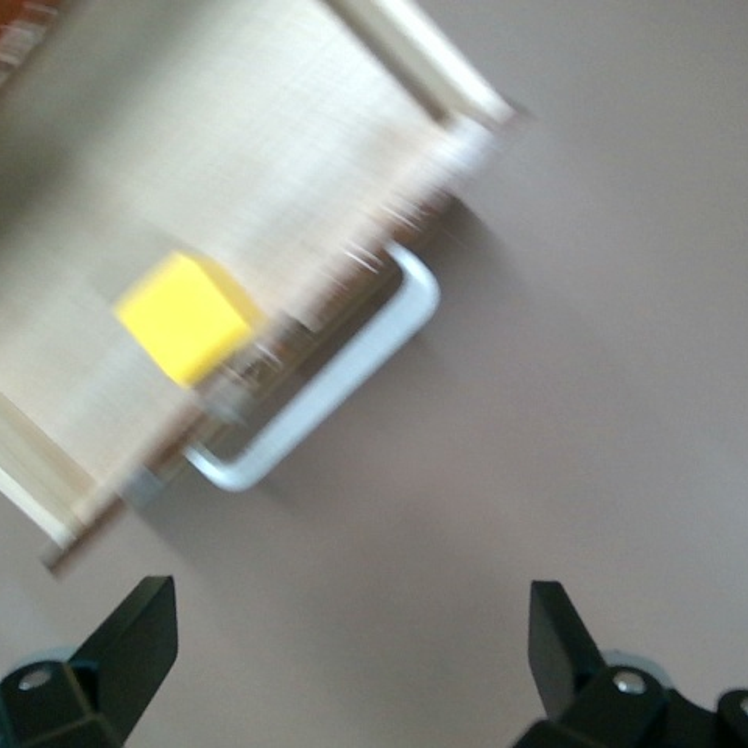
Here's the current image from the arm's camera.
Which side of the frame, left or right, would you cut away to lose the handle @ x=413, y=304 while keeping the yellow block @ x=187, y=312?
right
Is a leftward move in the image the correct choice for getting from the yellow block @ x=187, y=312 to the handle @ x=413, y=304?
no
